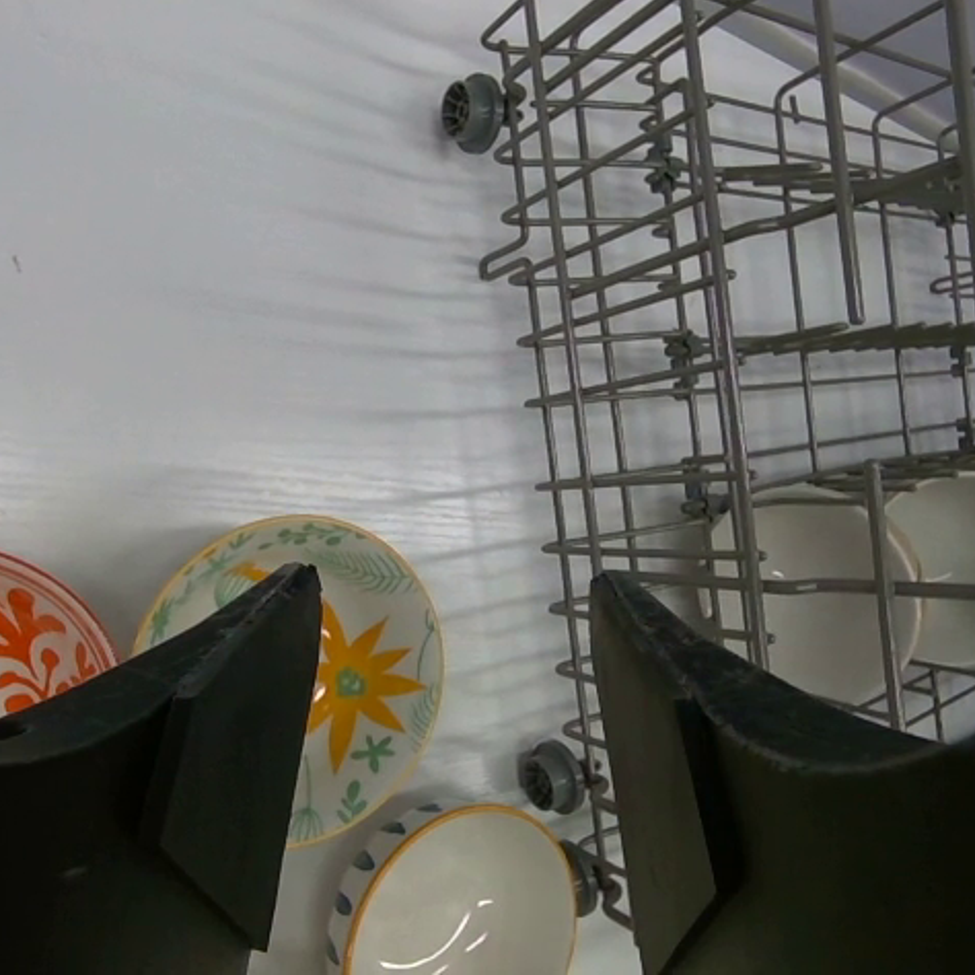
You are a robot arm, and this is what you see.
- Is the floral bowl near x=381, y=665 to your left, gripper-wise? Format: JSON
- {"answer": true}
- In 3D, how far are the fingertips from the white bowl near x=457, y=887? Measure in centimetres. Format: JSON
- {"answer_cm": 26}
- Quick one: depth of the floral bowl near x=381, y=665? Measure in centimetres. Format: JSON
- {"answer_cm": 34}
